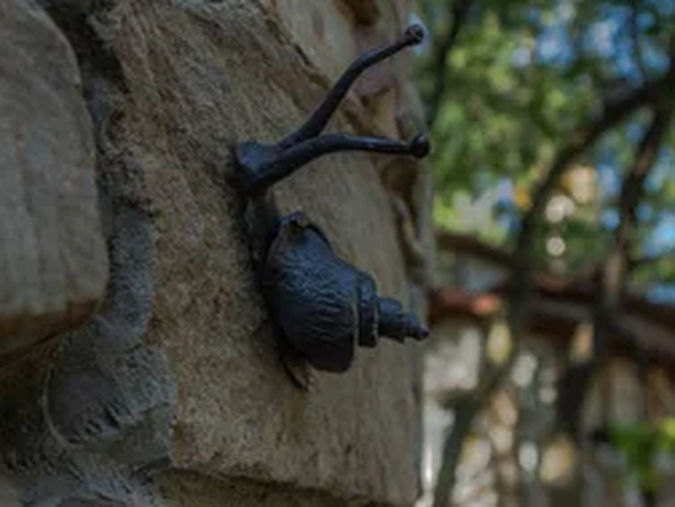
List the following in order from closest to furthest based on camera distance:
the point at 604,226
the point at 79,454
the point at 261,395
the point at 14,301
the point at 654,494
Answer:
the point at 14,301 < the point at 79,454 < the point at 261,395 < the point at 604,226 < the point at 654,494

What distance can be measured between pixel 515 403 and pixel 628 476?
1247mm

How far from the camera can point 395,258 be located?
5.78ft

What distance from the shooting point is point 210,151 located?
105cm

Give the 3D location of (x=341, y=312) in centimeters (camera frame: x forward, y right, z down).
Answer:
(107, 0, 5)

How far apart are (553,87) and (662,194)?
2.20 metres

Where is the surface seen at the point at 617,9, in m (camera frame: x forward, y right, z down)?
(7.50, 1.60, -1.39)

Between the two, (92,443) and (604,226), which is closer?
(92,443)

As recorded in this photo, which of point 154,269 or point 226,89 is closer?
point 154,269

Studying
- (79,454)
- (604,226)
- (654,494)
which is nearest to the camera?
(79,454)

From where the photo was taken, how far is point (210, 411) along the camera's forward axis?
3.25ft

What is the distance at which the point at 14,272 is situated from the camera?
0.72 m

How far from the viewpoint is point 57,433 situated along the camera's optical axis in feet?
2.93

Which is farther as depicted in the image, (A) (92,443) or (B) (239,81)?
(B) (239,81)

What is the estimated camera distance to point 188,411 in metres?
0.96

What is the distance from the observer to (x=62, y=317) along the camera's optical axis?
2.55ft

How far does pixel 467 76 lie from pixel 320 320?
6.82m

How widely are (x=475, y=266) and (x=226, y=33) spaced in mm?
13242

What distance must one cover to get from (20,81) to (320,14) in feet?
2.52

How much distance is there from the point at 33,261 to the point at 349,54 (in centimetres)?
93

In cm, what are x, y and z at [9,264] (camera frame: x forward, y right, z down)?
(72, -18, 1)

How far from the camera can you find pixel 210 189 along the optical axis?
104 centimetres

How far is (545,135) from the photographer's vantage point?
8115 mm
